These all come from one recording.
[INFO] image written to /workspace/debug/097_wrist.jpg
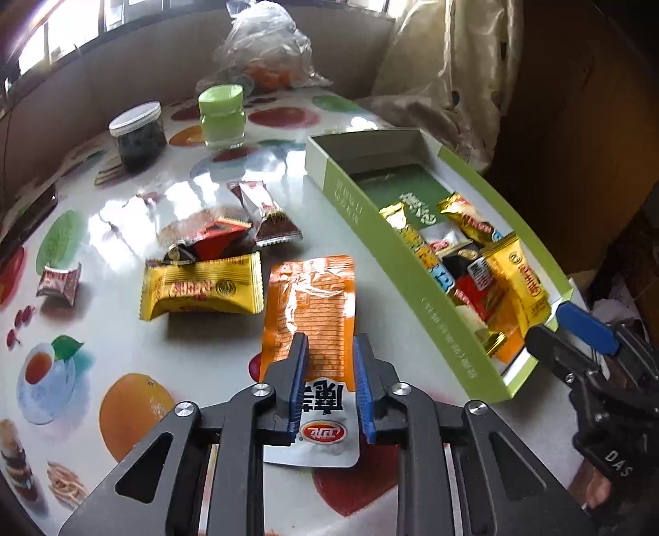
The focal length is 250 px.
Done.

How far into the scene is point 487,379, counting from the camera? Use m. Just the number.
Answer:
0.113
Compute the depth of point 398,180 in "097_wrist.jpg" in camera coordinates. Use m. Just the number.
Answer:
0.233
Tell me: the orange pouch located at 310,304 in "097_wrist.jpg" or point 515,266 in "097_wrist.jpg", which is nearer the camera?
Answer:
orange pouch located at 310,304 in "097_wrist.jpg"
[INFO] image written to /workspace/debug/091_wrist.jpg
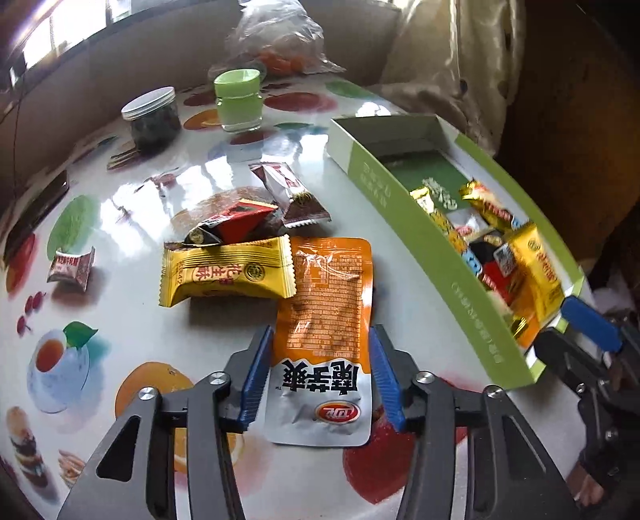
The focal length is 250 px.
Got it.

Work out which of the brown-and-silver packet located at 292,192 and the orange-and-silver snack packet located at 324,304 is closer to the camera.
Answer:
orange-and-silver snack packet
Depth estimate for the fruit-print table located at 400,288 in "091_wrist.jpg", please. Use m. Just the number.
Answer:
0.148
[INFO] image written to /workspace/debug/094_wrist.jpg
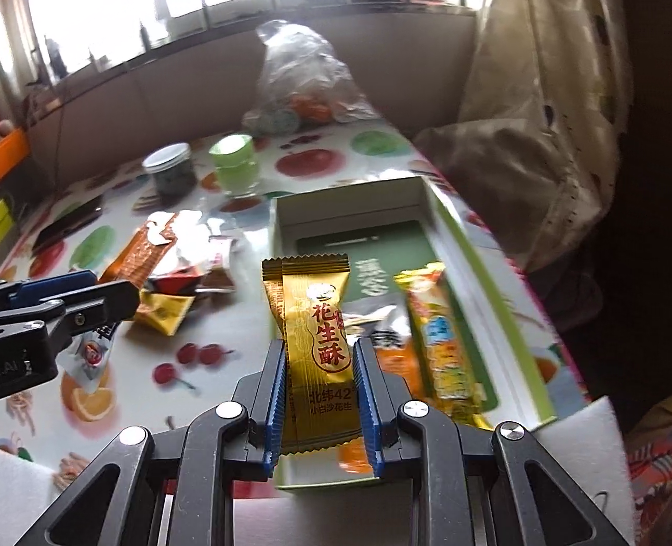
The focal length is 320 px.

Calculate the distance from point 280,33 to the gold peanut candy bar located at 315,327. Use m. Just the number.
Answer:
0.493
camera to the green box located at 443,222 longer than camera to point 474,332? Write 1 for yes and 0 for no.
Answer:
1
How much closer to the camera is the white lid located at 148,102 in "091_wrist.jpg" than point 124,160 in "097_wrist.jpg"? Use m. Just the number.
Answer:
0.033
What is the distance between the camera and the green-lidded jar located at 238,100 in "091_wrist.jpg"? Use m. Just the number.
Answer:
0.204
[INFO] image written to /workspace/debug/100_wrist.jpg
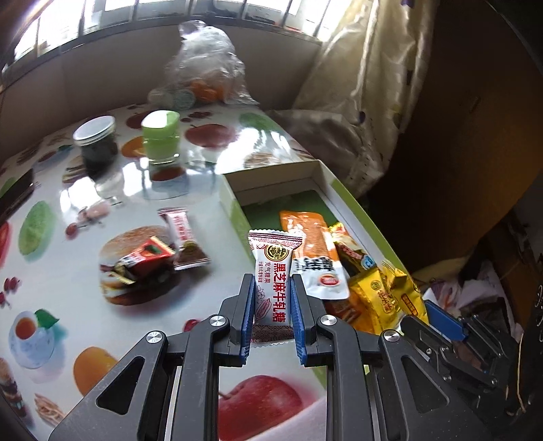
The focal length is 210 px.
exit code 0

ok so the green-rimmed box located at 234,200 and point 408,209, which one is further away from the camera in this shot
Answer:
point 408,209
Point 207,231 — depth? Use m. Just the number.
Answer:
0.217
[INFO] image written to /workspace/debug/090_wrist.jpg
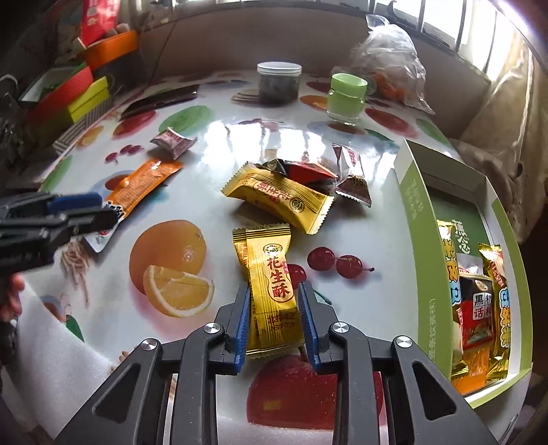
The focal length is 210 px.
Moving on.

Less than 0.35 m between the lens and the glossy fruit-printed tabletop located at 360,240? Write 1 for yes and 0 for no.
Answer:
1
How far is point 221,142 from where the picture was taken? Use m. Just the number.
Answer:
0.217
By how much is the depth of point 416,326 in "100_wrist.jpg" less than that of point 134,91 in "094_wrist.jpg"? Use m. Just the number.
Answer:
0.377
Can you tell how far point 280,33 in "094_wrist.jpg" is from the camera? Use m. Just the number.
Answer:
0.396
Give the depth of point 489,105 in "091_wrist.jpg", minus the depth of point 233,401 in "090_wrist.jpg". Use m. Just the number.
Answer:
0.302
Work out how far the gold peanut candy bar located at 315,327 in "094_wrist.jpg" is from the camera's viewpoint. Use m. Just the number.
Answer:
0.115
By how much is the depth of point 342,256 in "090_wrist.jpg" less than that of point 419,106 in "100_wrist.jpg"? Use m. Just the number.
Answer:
0.369
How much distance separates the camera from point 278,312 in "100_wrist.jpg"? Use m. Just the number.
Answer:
0.106
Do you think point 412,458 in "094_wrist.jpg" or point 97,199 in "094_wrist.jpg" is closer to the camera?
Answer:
point 412,458 in "094_wrist.jpg"
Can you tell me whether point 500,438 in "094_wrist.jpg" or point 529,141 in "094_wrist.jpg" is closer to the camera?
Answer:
point 500,438 in "094_wrist.jpg"
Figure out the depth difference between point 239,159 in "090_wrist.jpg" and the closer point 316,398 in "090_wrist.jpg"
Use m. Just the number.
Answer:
0.107
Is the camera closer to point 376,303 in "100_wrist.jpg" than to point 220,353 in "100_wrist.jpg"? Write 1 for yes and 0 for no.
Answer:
0
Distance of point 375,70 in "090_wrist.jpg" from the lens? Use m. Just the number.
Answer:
0.306
